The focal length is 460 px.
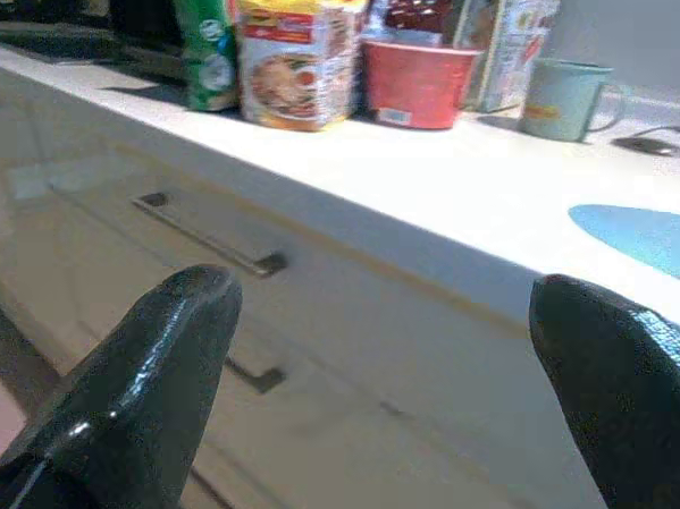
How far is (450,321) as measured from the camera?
0.950 feet

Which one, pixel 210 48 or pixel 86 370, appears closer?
pixel 86 370

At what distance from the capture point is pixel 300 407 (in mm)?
446

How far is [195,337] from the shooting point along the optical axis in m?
0.077

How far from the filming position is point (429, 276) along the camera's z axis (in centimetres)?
28.1

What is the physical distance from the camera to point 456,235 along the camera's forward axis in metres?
0.270

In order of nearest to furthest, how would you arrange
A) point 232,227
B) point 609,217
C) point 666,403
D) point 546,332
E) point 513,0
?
point 666,403 < point 546,332 < point 609,217 < point 232,227 < point 513,0

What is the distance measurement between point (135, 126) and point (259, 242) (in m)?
0.181

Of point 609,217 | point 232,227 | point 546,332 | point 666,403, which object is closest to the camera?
point 666,403

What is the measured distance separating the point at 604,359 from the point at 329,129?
418 mm

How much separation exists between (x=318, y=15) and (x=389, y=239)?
8.92 inches

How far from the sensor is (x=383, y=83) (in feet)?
1.589

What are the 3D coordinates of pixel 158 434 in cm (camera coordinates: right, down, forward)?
(-2.6, 2.6, 6.7)

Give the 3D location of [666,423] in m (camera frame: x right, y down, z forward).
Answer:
(0.044, 0.023, 0.062)

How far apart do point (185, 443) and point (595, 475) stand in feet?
0.223

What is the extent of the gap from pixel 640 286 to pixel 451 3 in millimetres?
467

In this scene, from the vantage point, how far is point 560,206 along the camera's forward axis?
32.8 cm

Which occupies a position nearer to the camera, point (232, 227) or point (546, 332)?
point (546, 332)

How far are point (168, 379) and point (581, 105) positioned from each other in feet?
1.814

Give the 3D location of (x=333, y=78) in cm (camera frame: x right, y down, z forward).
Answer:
(-0.6, -17.0, 44.5)

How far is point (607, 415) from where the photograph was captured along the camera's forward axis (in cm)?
7.4

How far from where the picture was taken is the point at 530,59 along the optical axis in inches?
25.32

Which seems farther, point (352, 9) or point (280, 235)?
point (352, 9)
